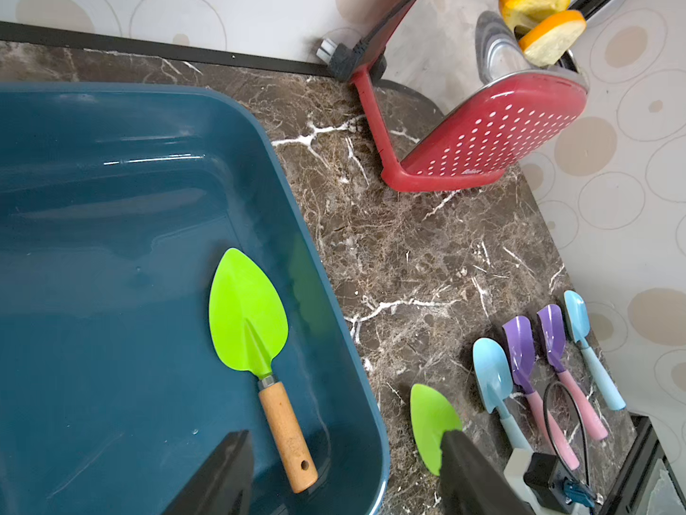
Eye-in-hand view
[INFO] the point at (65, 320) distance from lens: 235 millimetres.
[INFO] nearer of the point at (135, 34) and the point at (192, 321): The point at (192, 321).
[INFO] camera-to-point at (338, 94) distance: 464 millimetres.
